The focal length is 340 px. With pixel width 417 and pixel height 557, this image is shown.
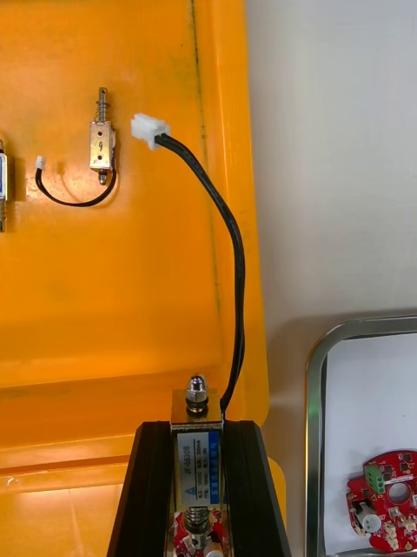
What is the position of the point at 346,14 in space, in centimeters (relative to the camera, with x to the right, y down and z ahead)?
(9.8, -17.2, 22.7)

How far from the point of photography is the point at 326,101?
0.237 metres

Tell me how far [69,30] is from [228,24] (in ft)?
0.394

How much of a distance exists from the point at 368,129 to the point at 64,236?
232 mm

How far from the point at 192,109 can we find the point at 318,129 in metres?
0.090

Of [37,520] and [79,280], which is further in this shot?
[37,520]

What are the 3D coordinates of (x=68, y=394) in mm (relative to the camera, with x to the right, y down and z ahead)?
(-99, 93, 255)

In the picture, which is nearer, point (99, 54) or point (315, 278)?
point (99, 54)

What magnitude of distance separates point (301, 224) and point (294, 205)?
15 mm

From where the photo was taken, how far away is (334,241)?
0.842 feet

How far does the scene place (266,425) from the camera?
11.22 inches

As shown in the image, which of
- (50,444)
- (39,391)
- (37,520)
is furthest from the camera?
(37,520)

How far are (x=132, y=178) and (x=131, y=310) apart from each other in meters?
0.097

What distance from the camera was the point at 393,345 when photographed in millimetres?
273

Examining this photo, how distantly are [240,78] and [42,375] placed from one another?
9.81 inches

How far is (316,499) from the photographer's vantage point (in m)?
0.275

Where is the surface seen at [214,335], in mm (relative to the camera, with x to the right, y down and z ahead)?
(11, 51, 266)

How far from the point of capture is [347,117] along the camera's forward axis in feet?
0.787

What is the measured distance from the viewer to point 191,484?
9.6 cm

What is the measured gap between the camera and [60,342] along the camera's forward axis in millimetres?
262

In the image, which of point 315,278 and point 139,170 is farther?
point 315,278

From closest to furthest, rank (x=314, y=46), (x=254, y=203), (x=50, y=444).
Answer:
1. (x=254, y=203)
2. (x=50, y=444)
3. (x=314, y=46)

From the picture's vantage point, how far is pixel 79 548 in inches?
11.77
